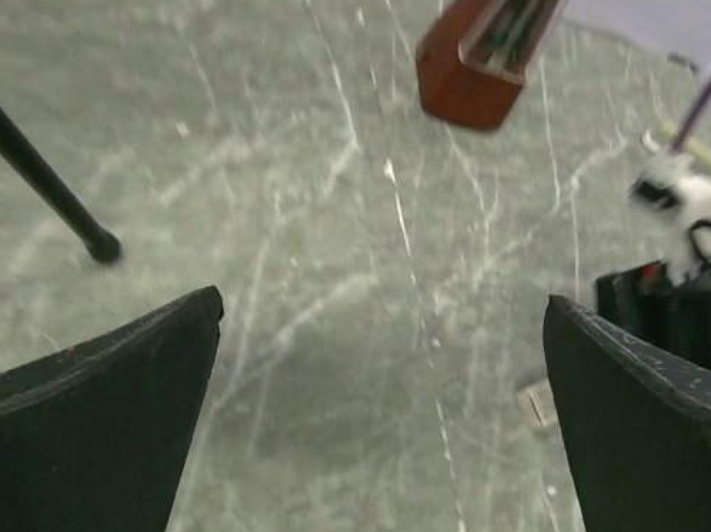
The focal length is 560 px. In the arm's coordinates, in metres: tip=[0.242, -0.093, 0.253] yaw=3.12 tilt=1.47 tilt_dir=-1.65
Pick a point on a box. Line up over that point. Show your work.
Box: pixel (537, 404)
Where the gripper would land: (210, 460)
Gap right in the picture: about 0.249 m
Gap up in the picture: about 0.067 m
Picture right, in the arm's axes = (cos(yaw), sin(yaw)) = (cos(3.12), sin(3.12)) = (-1.000, 0.022)
Picture up, in the arm's axes = (-sin(yaw), cos(yaw)) = (-0.022, -1.000)
Move = gap right * picture right + gap up * picture up = 0.249 * (-1.000, 0.022) + 0.067 * (-0.022, -1.000) = (-0.250, -0.062) m
Target = tip + move = (0.242, -0.093) + (-0.250, -0.062) = (-0.008, -0.155) m
Distance to move = sqrt((-0.250)^2 + (-0.062)^2) = 0.258 m
Already lined up (within 0.02 m)? 0.258 >= 0.02, so no
